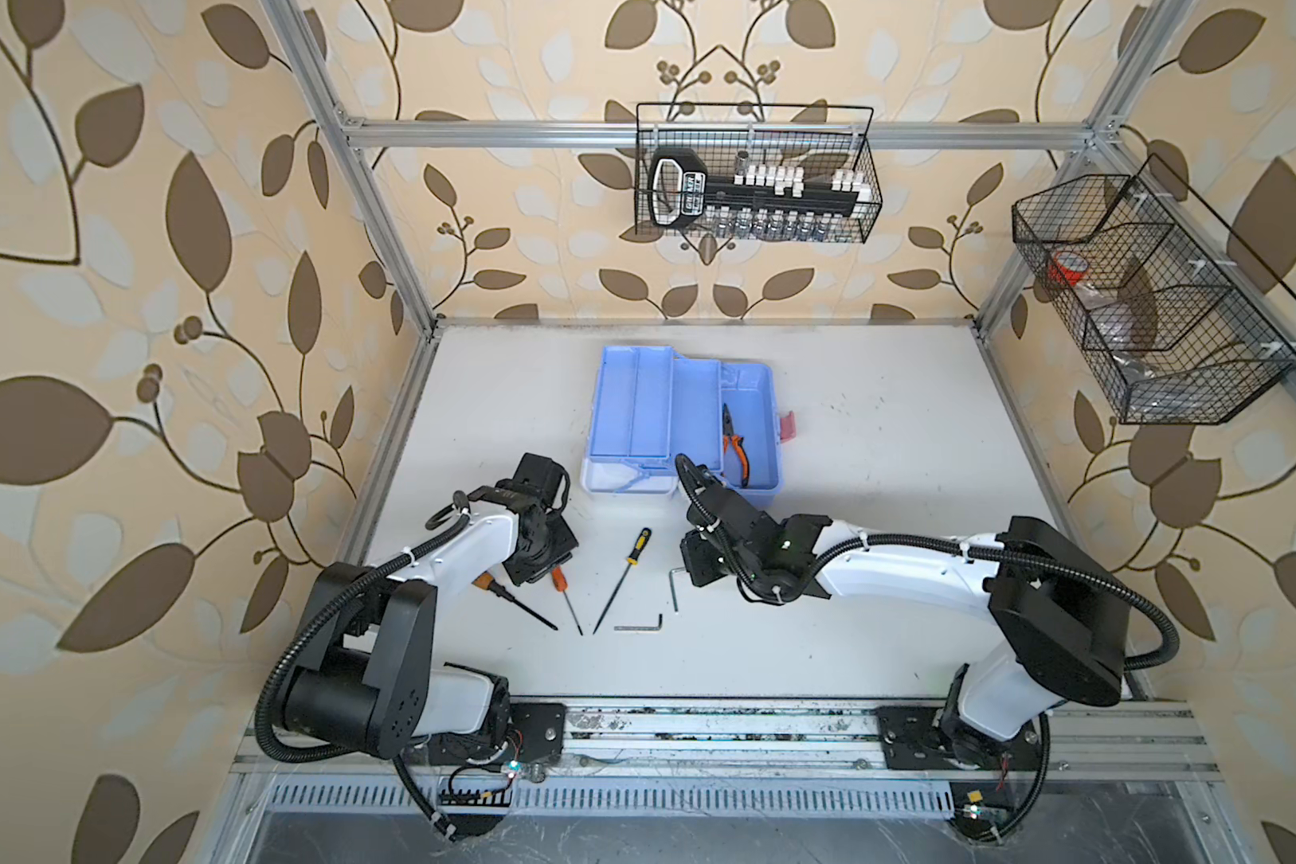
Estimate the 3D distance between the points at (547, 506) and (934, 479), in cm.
65.3
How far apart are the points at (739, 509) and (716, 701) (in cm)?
31.6
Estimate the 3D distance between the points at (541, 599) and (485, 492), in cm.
27.5
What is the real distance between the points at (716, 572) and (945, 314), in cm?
83.7
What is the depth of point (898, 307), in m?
1.240
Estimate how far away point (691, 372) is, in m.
1.048
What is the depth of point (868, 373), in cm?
115.1
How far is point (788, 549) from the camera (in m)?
0.625
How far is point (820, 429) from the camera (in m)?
1.079
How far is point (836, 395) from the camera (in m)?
1.118
